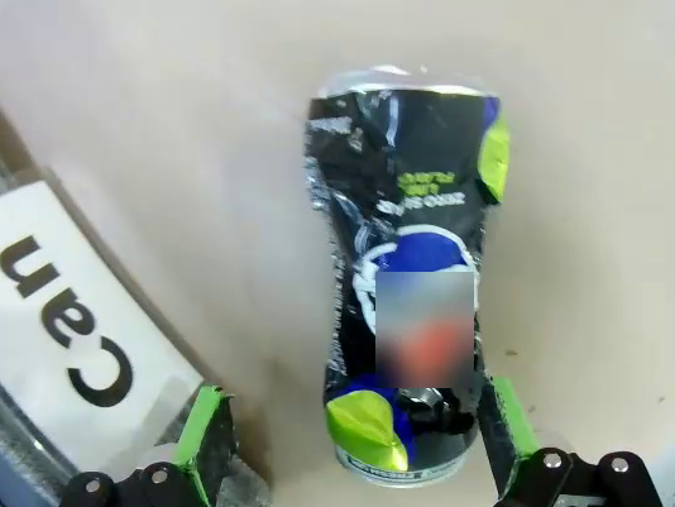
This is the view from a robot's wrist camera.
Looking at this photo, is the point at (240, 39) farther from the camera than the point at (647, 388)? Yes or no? No
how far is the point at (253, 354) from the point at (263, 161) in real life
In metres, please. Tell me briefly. I'd say 0.08 m.
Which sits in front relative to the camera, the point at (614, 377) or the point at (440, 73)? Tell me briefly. The point at (440, 73) is nearer the lens.
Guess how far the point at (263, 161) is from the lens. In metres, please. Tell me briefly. I'd estimate 0.17 m.
